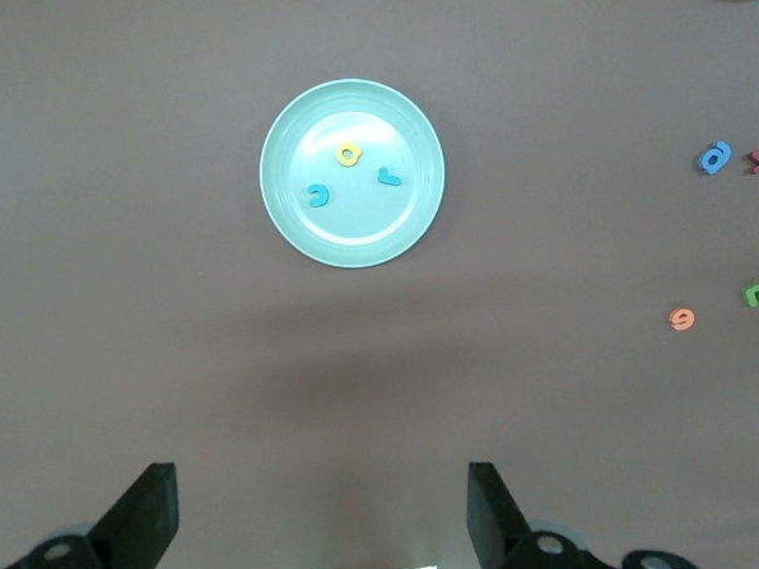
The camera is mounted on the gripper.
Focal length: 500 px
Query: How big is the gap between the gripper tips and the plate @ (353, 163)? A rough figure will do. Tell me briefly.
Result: From the end effector fingertips to the plate @ (353, 163) it is 42 centimeters.
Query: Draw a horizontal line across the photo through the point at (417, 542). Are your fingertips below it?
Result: No.
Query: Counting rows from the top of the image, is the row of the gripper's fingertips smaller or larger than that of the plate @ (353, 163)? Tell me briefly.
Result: The row number is larger for the gripper's fingertips.
